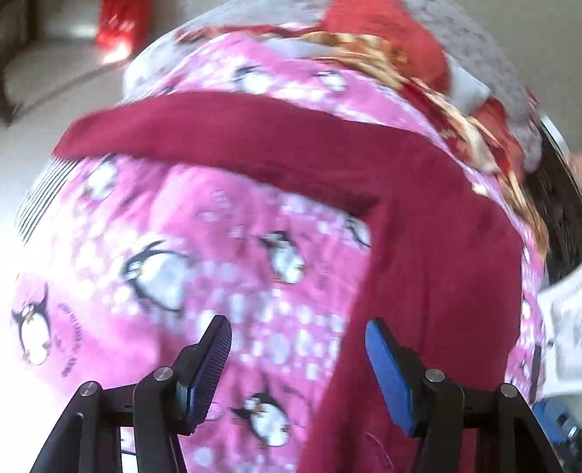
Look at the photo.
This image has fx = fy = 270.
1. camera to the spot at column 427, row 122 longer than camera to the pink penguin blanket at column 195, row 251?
Yes.
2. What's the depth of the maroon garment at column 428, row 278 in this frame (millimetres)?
294mm.
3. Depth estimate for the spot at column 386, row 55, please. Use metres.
0.536m.
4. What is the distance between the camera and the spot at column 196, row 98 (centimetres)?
25.7cm.
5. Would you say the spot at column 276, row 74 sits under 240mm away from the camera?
No.
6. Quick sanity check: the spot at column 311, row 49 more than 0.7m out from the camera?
No.
